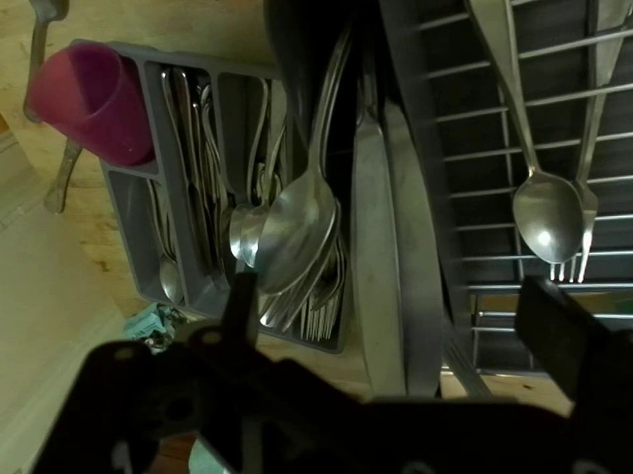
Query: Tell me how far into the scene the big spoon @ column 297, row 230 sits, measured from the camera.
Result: 23.3 cm
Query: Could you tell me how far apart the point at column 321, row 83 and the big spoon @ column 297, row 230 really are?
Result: 7.3 cm
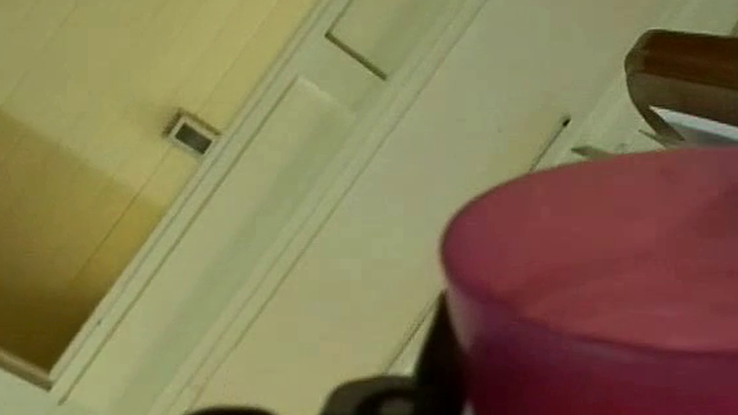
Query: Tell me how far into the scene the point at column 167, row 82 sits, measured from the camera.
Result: 273.3 cm
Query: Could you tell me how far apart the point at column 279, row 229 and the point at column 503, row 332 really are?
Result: 184.3 cm
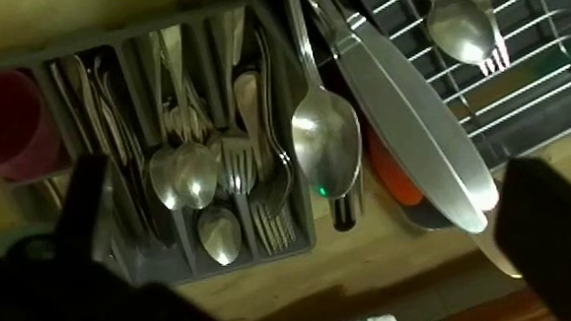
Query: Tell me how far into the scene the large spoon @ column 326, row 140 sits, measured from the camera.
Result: 43.4 cm
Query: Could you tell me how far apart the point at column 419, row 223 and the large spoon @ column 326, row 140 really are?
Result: 15.9 cm
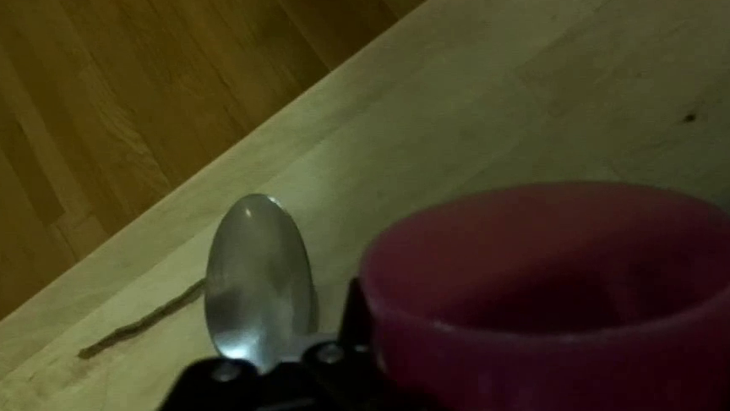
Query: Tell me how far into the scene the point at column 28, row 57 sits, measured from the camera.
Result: 147.0 cm
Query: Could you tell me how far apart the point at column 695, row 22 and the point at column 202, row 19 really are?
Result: 127.8 cm
